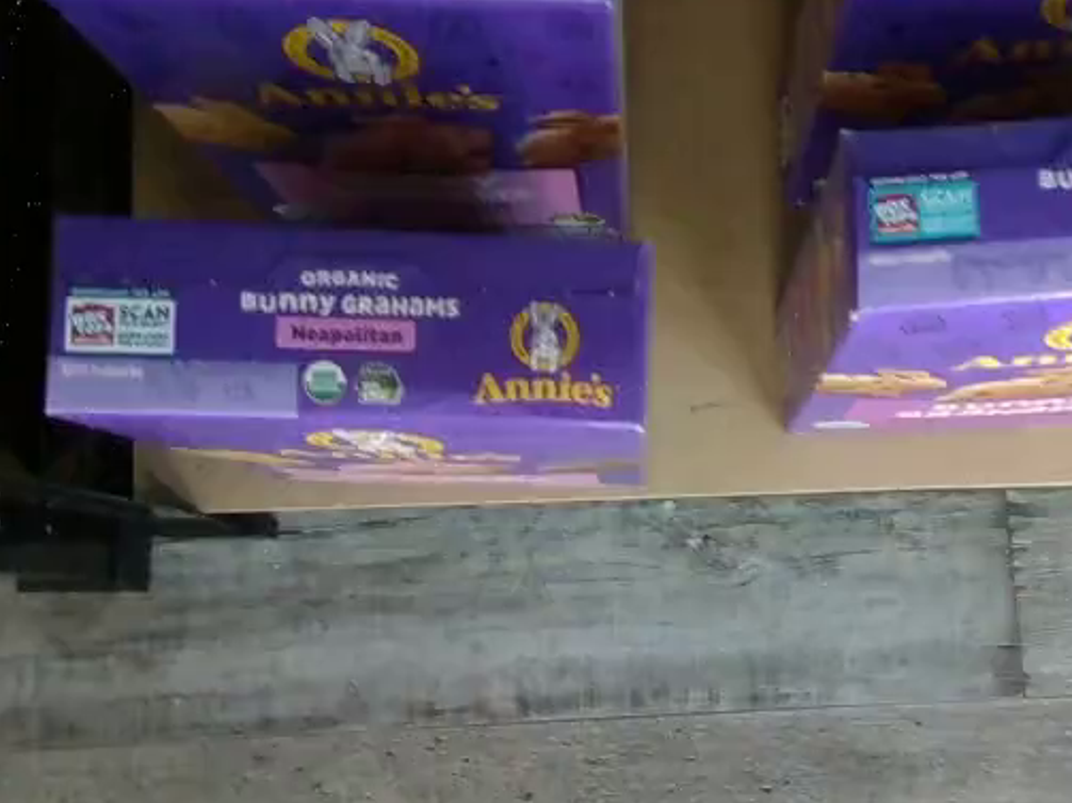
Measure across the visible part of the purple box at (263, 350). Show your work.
True size: about 13.5 cm
Edges: (51, 342), (643, 367)
Size in pixels = sqrt((643 - 51)^2 + (367 - 342)^2) = 593 px
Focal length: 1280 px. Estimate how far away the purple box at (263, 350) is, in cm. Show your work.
Distance from the camera = focal length * true size / size in pixels = 1280 * 13.5 / 593 = 29.1 cm
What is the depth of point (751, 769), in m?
0.55
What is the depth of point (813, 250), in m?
0.37
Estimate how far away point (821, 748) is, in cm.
54.8
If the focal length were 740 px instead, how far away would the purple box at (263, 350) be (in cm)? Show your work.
Distance from the camera = focal length * true size / size in pixels = 740 * 13.5 / 593 = 16.8 cm
